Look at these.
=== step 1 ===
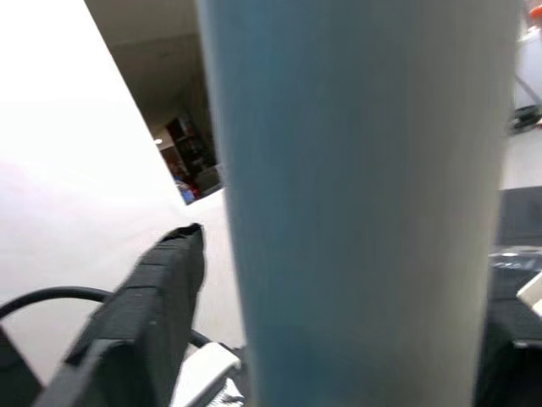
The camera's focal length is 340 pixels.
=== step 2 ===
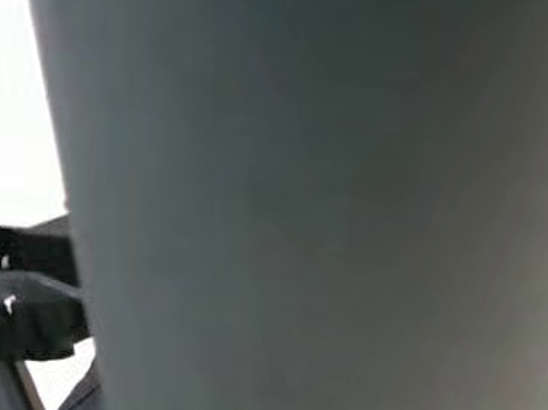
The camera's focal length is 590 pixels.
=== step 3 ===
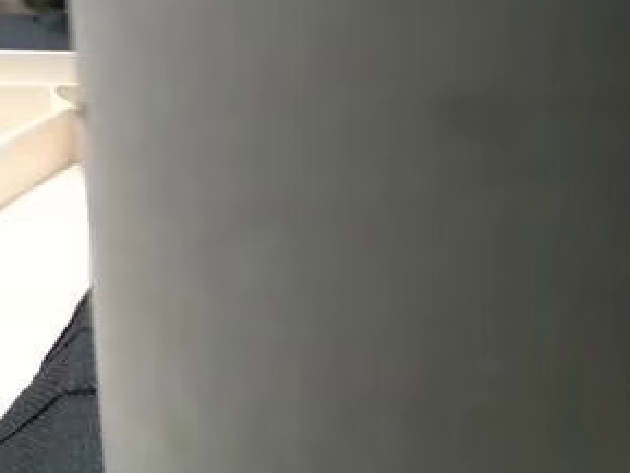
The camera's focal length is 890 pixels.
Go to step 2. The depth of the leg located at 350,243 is 4.2 cm.
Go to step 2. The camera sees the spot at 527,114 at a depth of 4.0 cm.
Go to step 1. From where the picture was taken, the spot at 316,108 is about 4.8 cm away.
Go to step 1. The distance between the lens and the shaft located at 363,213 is 5.2 cm.
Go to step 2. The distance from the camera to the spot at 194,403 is 5.1 cm.
